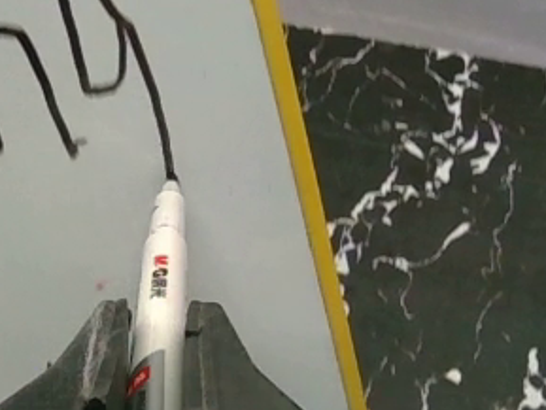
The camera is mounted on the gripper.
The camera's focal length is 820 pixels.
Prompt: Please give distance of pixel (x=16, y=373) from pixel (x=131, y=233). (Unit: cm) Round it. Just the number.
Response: 5

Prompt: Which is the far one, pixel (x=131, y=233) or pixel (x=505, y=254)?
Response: pixel (x=505, y=254)

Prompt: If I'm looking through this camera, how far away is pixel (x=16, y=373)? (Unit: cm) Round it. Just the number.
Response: 21

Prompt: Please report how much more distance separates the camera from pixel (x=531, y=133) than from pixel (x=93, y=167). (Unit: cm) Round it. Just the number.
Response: 23

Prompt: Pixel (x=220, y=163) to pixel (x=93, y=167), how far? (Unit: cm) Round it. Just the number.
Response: 3

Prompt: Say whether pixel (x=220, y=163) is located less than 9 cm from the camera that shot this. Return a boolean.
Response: False

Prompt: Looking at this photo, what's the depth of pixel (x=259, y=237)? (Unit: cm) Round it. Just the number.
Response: 21

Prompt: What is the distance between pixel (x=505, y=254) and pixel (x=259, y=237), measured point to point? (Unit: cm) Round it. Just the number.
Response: 20

